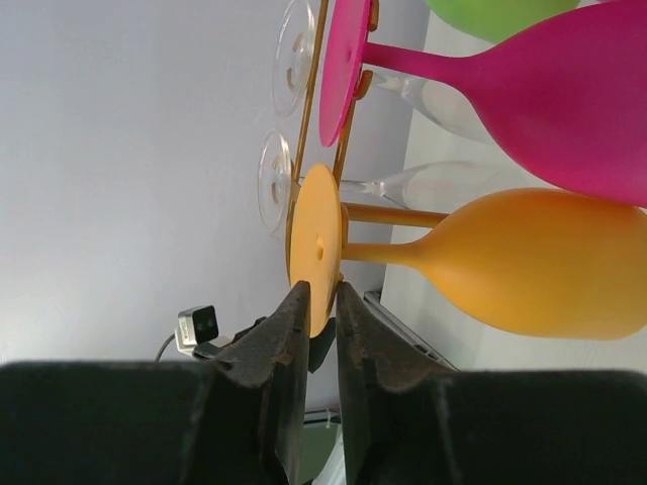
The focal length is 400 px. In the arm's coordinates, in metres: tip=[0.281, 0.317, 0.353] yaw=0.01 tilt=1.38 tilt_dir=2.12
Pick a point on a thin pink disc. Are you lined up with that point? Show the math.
Thin pink disc: pixel (349, 25)
Where the gripper would land if it went straight down: (487, 286)
Error right in the image ≈ 0.018 m, ignoring height (the point only appears left of the landing spot because of the viewpoint)
Error up in the image ≈ 0.096 m
Image right, in the arm's axes = (cos(yaw), sin(yaw)) = (cos(0.01), sin(0.01)) = (1.000, 0.010)
Image up, in the arm's axes = (-sin(yaw), cos(yaw)) = (-0.010, 1.000)
Move = error right × image right + error up × image up = 0.018 × (1.000, 0.010) + 0.096 × (-0.010, 1.000) = (0.017, 0.096) m
Target = tip + move = (0.281, 0.317) + (0.017, 0.096) = (0.298, 0.413) m
Length of the move = √(0.017² + 0.096²) = 0.097 m
Lined up (within 0.02 m)? 0.097 ≥ 0.02, so no
